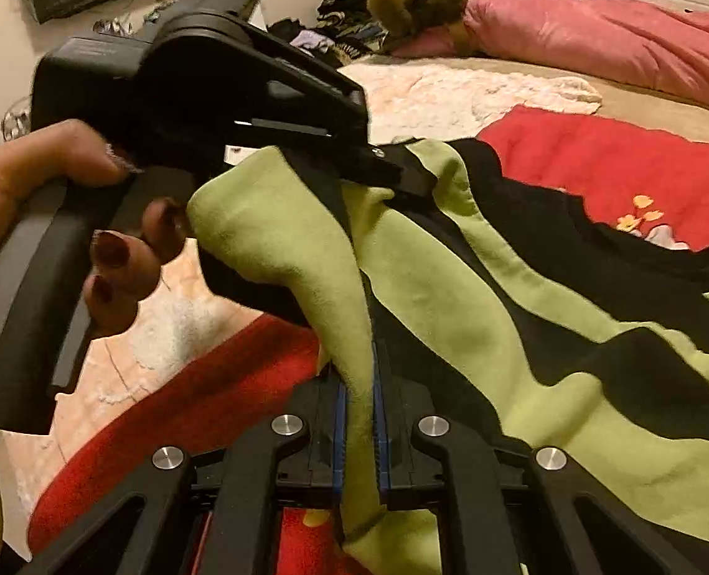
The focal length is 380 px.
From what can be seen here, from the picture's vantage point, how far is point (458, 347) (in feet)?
0.47

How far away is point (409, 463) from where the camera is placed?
0.07 meters

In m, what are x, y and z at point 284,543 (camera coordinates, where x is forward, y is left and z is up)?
(0.140, 0.031, -0.115)

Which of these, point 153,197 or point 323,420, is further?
point 153,197

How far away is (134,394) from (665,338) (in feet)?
1.02

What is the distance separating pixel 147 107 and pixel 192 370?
0.17 metres

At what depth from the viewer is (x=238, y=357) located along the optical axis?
0.746 ft

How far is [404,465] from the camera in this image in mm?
71

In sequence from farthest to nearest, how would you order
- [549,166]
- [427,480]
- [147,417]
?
1. [549,166]
2. [147,417]
3. [427,480]

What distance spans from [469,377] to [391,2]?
96.4cm

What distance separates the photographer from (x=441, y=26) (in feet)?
2.55

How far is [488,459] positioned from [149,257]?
110mm

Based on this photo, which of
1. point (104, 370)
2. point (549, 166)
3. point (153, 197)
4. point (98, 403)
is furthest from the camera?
point (549, 166)

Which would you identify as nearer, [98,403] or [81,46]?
[81,46]

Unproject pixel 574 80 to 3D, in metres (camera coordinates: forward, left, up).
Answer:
(0.477, -0.360, 0.330)

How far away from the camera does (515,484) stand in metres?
0.07

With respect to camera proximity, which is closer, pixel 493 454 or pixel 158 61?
pixel 493 454

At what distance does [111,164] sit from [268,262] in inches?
2.56

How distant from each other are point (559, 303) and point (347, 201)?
12.0 cm

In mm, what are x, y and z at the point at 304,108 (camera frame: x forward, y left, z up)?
(132, 19, 67)

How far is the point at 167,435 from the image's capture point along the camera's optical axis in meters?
0.19

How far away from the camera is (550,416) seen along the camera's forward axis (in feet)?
0.43

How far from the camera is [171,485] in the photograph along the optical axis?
0.06m
